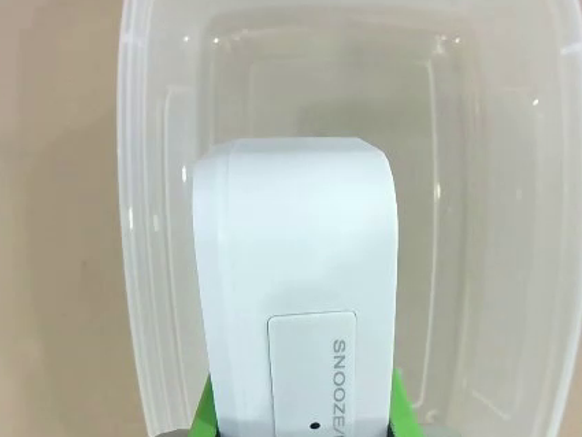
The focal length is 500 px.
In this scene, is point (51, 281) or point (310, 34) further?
point (51, 281)

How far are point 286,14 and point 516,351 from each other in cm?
24.4

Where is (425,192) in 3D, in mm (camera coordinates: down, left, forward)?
(-17, -85, 309)

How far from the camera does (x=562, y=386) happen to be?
8.84 inches

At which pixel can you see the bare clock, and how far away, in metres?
[293, 358], 0.110 metres

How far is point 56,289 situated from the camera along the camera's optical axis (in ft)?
1.033

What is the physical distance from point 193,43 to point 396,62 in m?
0.124

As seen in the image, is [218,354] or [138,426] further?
[138,426]

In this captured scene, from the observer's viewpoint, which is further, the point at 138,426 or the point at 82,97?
the point at 138,426

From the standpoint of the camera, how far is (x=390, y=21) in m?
0.290

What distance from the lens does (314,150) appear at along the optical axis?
111 millimetres

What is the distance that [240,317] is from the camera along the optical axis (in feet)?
0.353

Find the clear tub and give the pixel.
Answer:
[140, 193]

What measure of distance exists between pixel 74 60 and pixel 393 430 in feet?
0.947

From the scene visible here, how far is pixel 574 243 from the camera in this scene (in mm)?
217

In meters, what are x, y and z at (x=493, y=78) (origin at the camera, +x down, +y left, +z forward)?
(-0.087, -0.123, 0.282)

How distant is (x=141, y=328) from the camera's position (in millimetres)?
212

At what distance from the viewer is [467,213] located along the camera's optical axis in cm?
31.0

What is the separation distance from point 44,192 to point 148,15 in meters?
0.163
